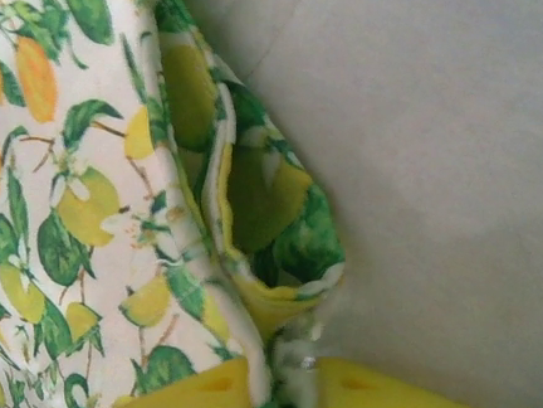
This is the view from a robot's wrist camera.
The camera is separated from the skirt @ (47, 146) by 11.9 cm.
The spot at pixel (196, 87) lies at a distance from the skirt @ (47, 146) of about 4.8 cm.
Of the spot at pixel (497, 378) and the spot at pixel (241, 200), the more remote from the camera is the spot at pixel (241, 200).
The spot at pixel (179, 374) has a depth from the camera of 10.0 cm.
As for the spot at pixel (322, 319) and the spot at pixel (4, 97), the farther away is the spot at pixel (4, 97).
From where the picture was taken, the spot at pixel (128, 195) is about 9.9 cm away.
From where the picture was taken, the spot at pixel (196, 87) is about 9.3 cm away.
From the spot at pixel (241, 200) to the spot at pixel (179, 374) it is 3.7 cm.
